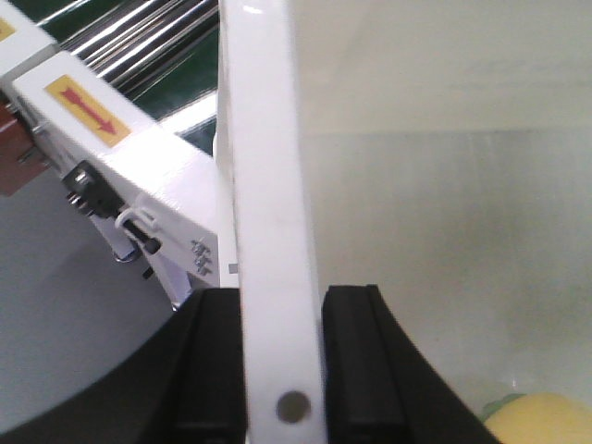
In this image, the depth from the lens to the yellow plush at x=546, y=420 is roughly 0.256 meters.
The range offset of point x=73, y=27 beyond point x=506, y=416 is 0.250 meters.
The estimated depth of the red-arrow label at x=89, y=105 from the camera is 0.461 meters.
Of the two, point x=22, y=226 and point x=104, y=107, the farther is point x=22, y=226.
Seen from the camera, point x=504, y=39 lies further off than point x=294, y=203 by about 0.150 meters.
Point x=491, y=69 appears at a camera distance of 0.274 meters.
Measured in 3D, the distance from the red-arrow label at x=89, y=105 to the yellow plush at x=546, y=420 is 0.453 meters.
